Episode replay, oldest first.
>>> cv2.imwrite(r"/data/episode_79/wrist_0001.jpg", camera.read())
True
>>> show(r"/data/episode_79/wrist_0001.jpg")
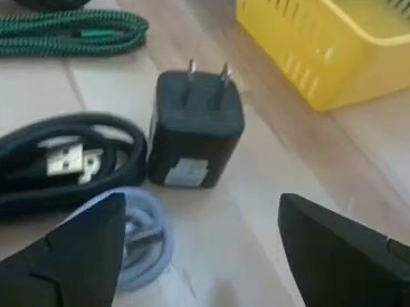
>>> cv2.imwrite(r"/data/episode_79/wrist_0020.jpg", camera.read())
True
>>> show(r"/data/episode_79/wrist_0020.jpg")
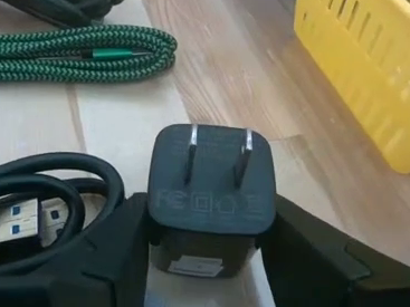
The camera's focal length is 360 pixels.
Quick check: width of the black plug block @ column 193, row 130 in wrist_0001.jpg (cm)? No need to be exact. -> 3cm.
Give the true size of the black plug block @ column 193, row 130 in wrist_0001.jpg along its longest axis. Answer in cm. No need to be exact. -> 5cm.
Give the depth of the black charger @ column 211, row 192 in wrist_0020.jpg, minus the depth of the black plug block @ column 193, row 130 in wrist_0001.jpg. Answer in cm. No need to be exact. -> -4cm.
